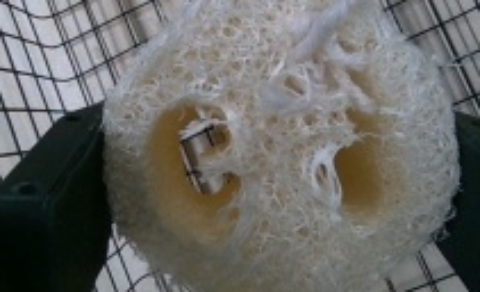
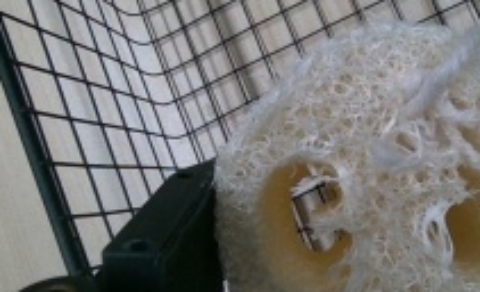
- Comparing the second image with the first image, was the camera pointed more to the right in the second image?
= no
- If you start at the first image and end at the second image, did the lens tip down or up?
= up
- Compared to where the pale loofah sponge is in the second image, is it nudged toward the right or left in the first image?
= left
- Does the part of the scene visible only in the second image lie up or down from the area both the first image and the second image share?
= up
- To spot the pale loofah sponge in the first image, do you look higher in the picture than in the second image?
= yes
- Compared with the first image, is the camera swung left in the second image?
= yes
